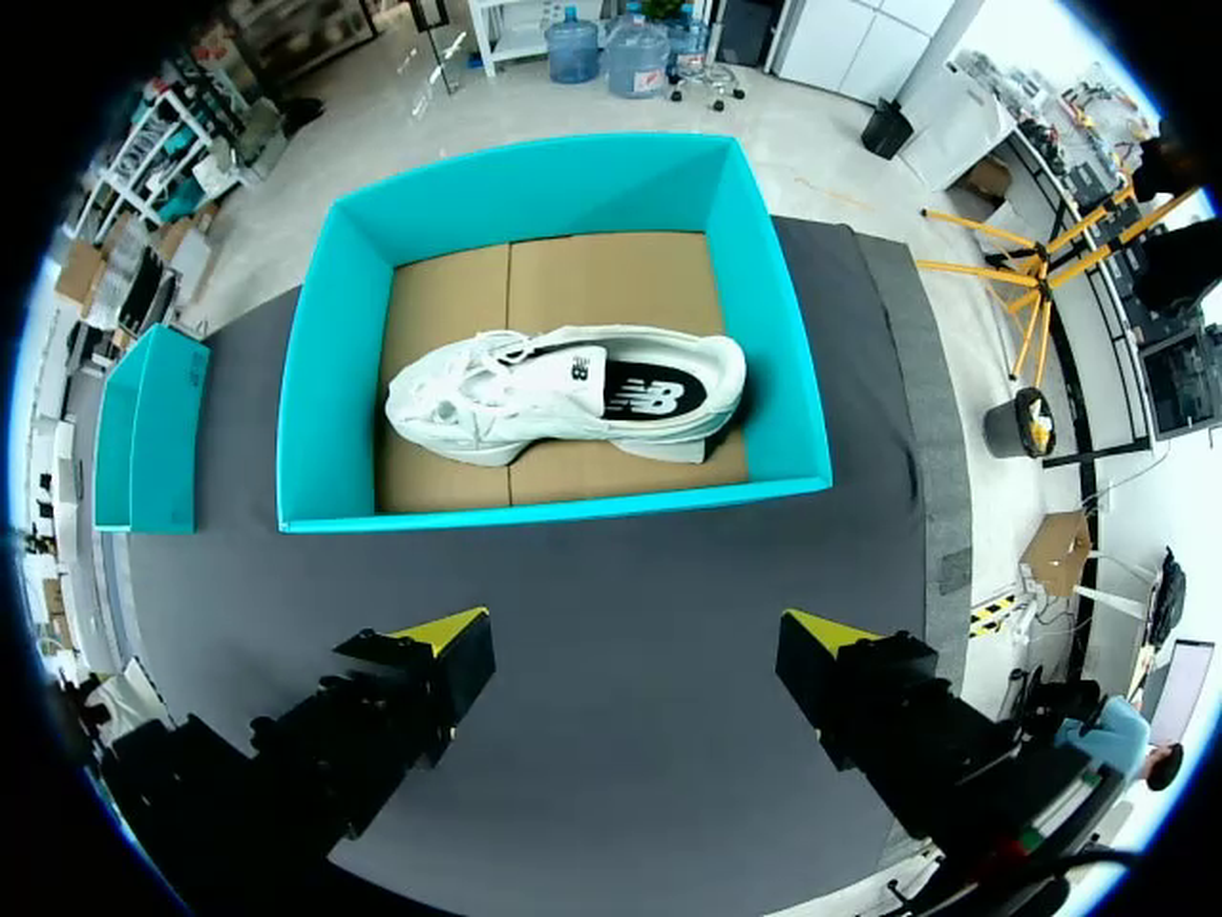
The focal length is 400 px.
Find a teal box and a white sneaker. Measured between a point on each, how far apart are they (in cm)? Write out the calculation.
Teal box: pixel (604, 182), depth: about 29.5 cm
White sneaker: pixel (652, 390), depth: about 30.3 cm
Difference across the image: about 20.4 cm
Depth difference = 30.3 - 29.5 = 0.8 cm
Total distance = sqrt(difference across the image^2 + depth difference^2) = sqrt(20.4^2 + 0.8^2) = 20.4 cm
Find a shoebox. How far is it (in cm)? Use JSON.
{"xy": [613, 228], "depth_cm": 36.6}
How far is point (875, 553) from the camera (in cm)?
35.5
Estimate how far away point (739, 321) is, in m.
0.325
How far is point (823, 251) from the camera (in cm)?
39.0
